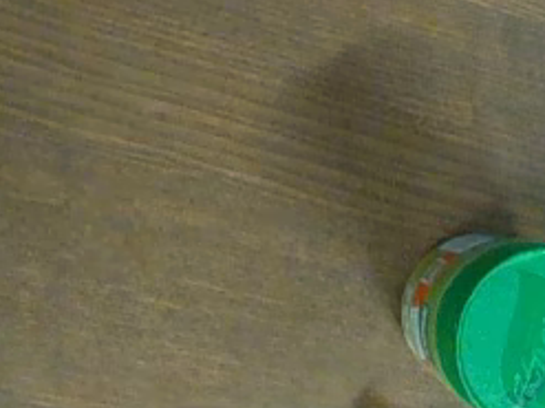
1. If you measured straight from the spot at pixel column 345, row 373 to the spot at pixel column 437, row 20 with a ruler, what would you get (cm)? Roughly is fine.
roughly 16 centimetres
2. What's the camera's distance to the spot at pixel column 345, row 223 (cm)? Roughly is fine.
roughly 31 centimetres
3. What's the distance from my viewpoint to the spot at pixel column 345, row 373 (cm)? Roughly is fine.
roughly 31 centimetres
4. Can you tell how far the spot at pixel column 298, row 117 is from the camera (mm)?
roughly 312 millimetres
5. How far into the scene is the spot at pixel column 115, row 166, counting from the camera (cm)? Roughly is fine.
roughly 31 centimetres
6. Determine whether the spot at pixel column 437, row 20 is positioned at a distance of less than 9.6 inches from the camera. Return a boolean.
false
